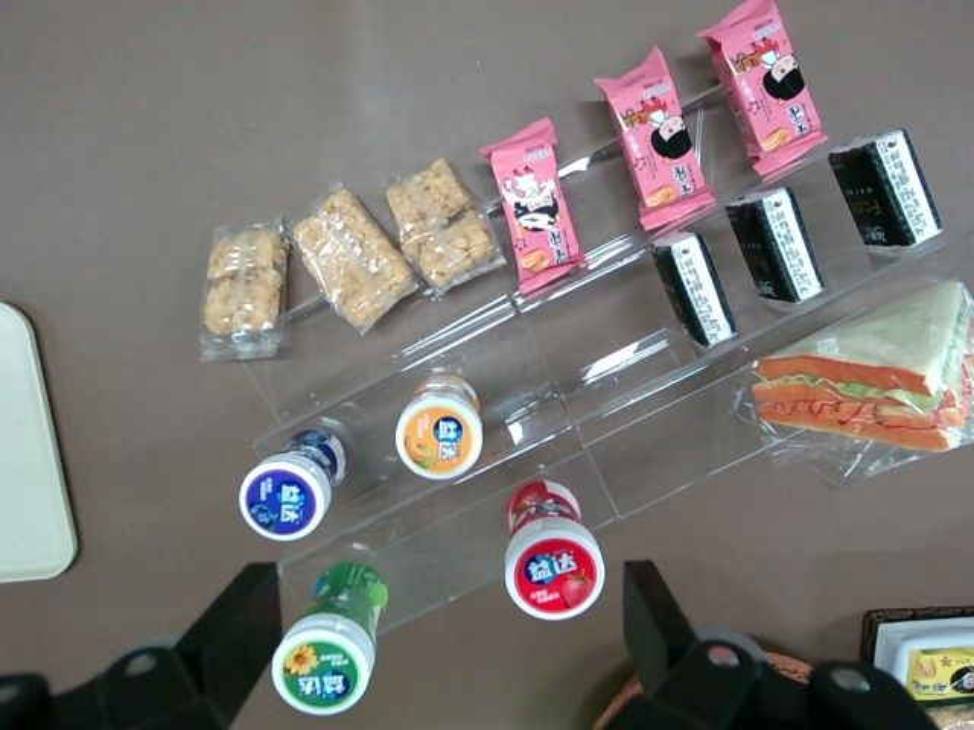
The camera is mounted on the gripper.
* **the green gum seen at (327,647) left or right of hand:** Left.
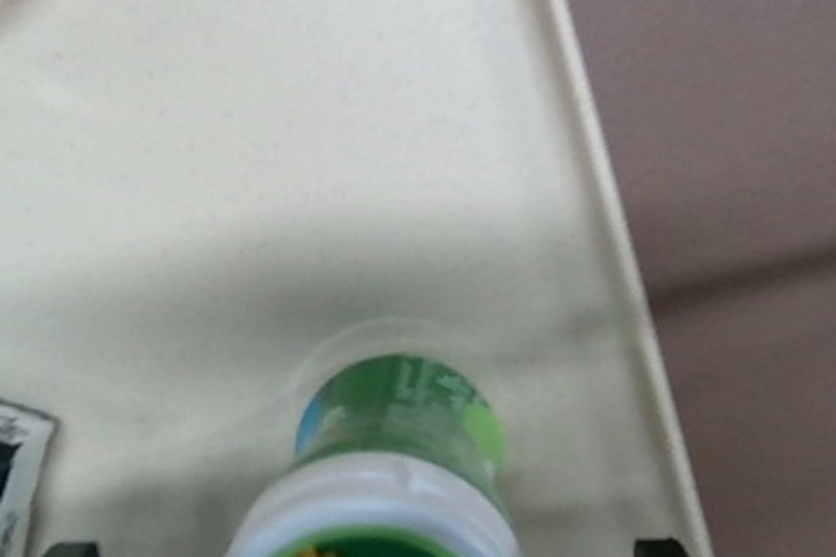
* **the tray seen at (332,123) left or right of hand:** Left.
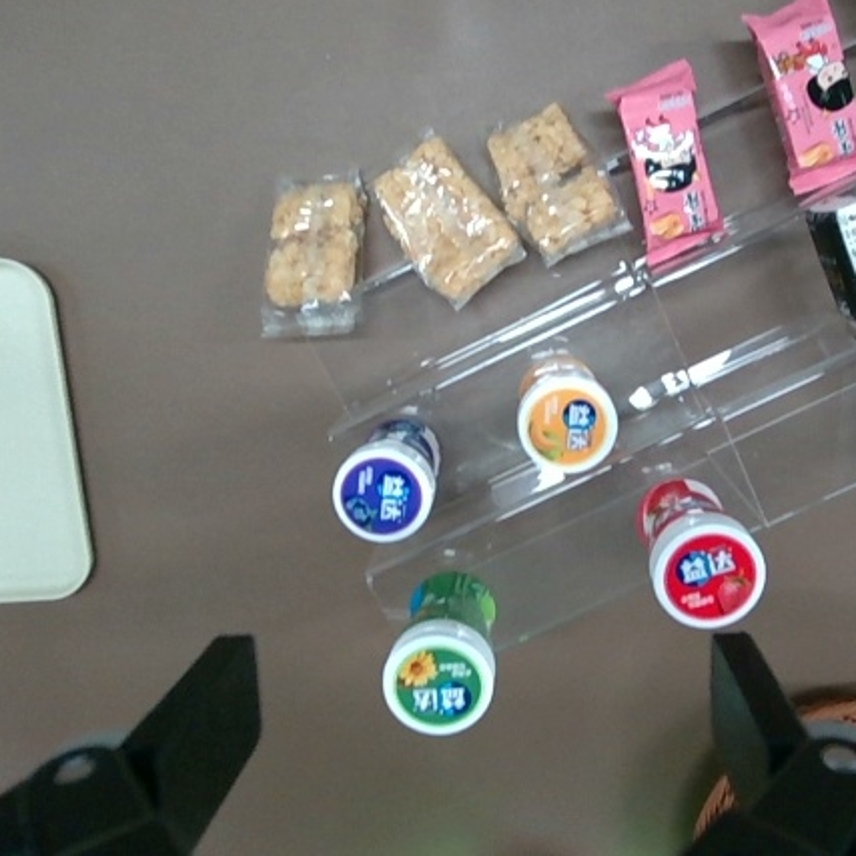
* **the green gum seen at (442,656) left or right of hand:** Left.
